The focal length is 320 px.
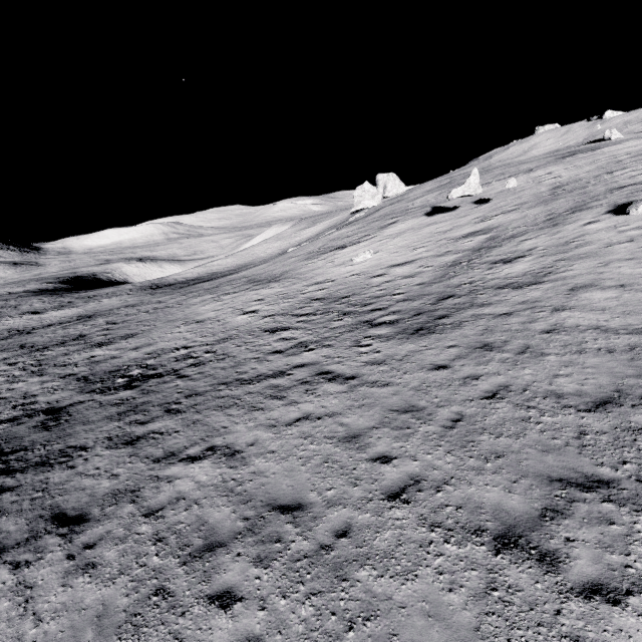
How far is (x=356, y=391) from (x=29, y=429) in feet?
46.3

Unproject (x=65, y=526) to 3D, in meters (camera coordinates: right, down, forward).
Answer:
(-6.40, 5.14, 8.05)

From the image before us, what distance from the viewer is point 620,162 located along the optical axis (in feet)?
89.3

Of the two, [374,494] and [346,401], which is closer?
[374,494]

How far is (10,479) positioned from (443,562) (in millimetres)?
13237

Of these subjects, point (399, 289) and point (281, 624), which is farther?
point (399, 289)

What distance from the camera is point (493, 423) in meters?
7.96

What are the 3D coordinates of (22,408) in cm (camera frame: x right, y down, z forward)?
(-1498, 440, 1611)

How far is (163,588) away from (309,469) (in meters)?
3.58

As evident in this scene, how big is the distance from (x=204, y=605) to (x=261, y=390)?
284 inches

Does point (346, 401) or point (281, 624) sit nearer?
point (281, 624)

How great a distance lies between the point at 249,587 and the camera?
5680mm

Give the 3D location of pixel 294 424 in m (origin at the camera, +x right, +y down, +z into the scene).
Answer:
(-0.82, 3.20, 9.90)

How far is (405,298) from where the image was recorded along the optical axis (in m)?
17.6

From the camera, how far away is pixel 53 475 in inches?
401

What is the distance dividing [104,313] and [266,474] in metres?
43.5

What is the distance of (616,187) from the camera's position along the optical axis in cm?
2188

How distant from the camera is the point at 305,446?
884 cm

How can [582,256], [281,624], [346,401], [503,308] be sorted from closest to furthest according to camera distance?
[281,624] < [346,401] < [503,308] < [582,256]

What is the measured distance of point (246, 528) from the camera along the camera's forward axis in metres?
6.84

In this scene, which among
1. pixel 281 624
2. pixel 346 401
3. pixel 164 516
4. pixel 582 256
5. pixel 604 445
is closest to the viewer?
pixel 281 624

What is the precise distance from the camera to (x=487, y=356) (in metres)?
10.7

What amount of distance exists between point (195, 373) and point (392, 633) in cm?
1324
